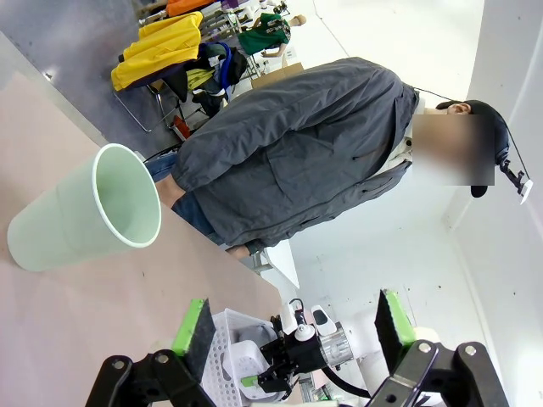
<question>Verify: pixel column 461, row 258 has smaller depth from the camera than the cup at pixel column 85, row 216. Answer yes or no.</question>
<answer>no</answer>
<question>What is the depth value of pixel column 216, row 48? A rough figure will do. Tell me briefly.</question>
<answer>2.2m.</answer>
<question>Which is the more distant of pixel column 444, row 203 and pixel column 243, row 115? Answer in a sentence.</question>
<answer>Pixel column 444, row 203 is more distant.</answer>
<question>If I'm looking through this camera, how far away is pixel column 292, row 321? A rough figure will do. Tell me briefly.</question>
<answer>0.5m from the camera.</answer>
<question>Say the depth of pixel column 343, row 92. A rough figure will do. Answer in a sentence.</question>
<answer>It's 0.6m away.</answer>
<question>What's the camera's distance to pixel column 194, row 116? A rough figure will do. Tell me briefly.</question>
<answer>Around 2.6m.</answer>
